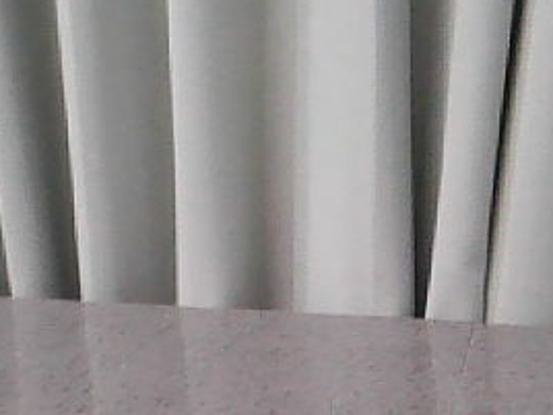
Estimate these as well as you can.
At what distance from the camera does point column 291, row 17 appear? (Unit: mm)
725 millimetres
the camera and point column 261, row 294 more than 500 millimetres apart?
Yes
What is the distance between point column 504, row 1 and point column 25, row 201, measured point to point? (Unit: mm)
405 millimetres
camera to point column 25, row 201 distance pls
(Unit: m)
0.824 metres
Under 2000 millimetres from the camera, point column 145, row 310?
Yes
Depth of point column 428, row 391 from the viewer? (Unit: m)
0.619 metres
